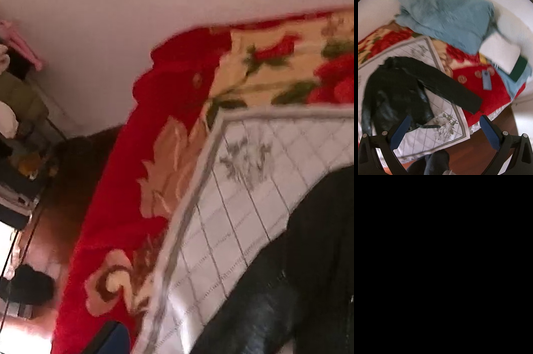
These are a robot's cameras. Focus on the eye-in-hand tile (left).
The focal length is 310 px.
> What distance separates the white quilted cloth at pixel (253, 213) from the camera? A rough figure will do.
The depth is 22 in.
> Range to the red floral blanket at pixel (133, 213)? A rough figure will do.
Its depth is about 28 in.
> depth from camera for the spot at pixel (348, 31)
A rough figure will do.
I'd estimate 31 in.
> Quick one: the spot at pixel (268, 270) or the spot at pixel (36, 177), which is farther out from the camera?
The spot at pixel (36, 177) is the farther one.
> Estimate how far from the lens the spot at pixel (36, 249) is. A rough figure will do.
Somewhere near 66 in.
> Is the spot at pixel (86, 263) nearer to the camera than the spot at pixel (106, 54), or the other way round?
the spot at pixel (86, 263)
